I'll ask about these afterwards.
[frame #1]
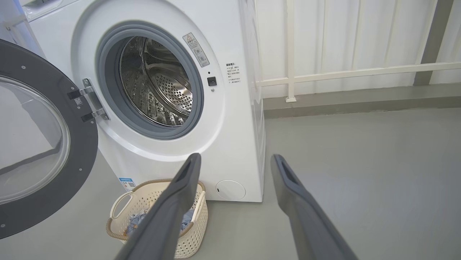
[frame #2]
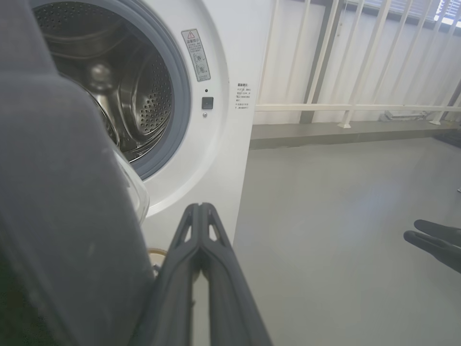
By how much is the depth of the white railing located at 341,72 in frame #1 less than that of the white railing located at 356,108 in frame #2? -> 16.7 inches
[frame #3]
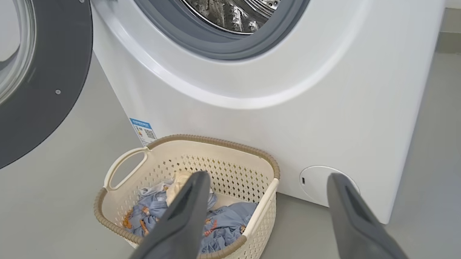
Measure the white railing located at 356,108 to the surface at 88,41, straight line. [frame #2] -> 59.6 inches
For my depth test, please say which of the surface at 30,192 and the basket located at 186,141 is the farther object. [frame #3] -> The surface at 30,192
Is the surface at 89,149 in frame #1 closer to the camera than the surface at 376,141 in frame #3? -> No
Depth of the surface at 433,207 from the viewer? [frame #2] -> 42.6 inches
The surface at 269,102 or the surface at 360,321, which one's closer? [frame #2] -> The surface at 360,321
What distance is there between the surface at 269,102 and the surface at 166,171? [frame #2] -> 45.7 inches
